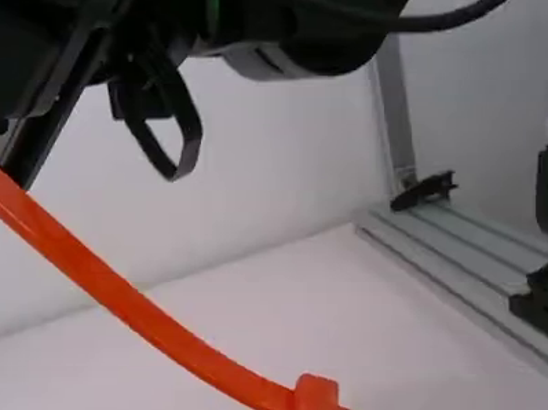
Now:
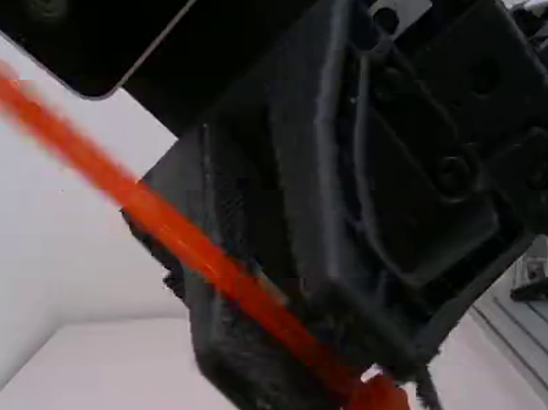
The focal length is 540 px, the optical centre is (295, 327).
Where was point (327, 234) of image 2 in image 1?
moved
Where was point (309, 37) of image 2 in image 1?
moved
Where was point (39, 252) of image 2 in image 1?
out of view
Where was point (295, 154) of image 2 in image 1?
moved
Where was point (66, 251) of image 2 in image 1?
out of view
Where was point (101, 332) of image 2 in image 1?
out of view
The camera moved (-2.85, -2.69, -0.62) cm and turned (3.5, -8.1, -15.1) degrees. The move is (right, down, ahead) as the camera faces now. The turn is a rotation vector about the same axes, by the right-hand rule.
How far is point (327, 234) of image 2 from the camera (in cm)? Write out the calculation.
Match in image 1: it moved, so can't triangulate
Estimated depth ≈ 6.1 cm
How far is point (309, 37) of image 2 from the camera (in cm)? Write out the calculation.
Match in image 1: it moved, so can't triangulate
Estimated depth ≈ 9.7 cm
